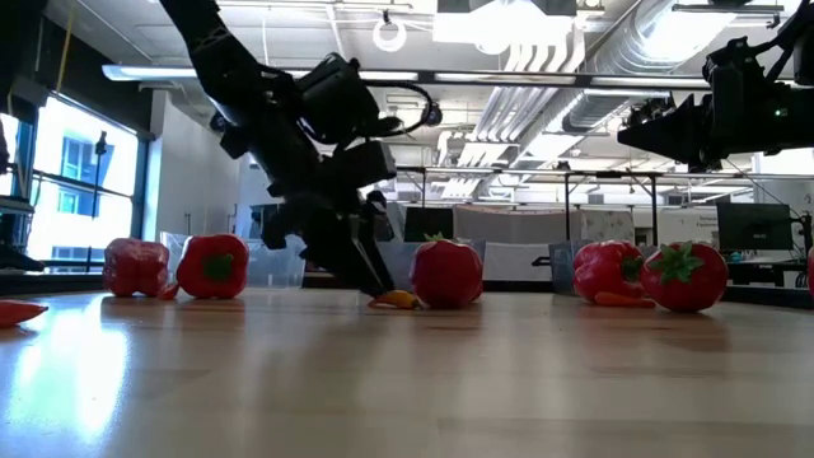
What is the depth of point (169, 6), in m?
0.403
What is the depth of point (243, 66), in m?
0.386
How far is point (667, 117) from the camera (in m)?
0.444
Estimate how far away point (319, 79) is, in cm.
42.4
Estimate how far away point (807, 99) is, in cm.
38.4
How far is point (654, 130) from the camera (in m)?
0.454
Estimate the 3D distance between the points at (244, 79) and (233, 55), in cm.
2.5
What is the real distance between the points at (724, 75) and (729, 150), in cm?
9.7
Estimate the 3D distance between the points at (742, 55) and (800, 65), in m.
0.059
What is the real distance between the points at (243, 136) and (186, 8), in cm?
13.7
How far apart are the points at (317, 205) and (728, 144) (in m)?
0.405
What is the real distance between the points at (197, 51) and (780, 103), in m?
0.554
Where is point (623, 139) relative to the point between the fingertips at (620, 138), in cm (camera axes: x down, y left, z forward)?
0.3, -0.1, -0.7
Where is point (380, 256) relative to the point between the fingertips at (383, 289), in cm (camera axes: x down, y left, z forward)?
-3.0, 0.4, 2.2
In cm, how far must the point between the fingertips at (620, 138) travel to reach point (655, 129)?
3.8
